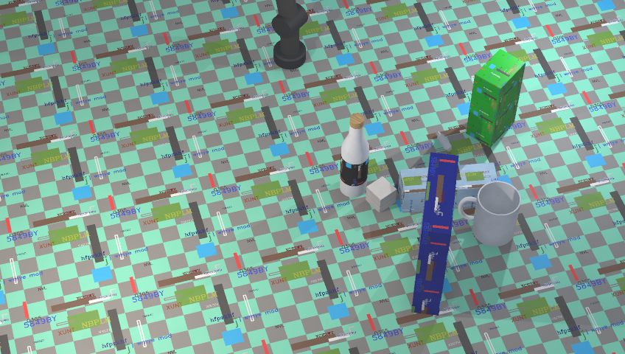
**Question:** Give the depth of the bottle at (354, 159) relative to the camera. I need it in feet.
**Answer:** 9.9 ft.

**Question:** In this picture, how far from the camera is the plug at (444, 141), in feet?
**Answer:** 10.5 ft.

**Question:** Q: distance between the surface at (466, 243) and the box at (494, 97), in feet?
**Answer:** 1.1 ft.

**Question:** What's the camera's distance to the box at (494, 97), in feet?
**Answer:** 10.1 ft.

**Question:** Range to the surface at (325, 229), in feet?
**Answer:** 10.1 ft.

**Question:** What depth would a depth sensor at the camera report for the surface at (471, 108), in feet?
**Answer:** 10.4 ft.

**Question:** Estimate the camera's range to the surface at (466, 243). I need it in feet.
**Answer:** 10.0 ft.

